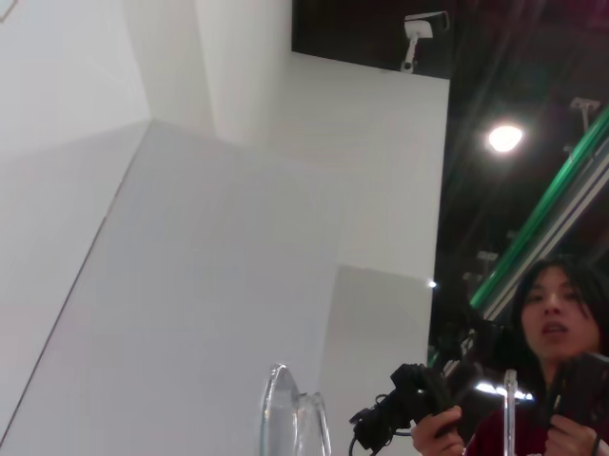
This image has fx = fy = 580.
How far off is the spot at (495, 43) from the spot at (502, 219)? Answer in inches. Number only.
67
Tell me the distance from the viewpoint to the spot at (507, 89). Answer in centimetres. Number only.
336
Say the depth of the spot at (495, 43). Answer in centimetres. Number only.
310
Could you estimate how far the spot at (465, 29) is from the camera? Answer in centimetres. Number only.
306
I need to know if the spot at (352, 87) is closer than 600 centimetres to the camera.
Yes.
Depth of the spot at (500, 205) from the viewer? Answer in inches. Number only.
169
